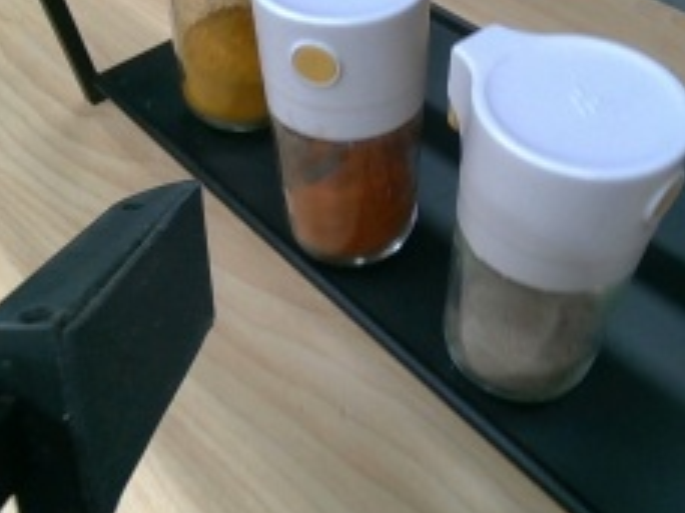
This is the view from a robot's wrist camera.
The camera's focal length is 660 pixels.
Q: Is the breadth of the pale spice jar at [554, 211] smaller than 0.04 meters? Reply YES or NO.
A: NO
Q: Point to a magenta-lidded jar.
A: This image doesn't seem to have a magenta-lidded jar in it.
Q: is there a red-powder jar here
Reply YES or NO.
A: YES
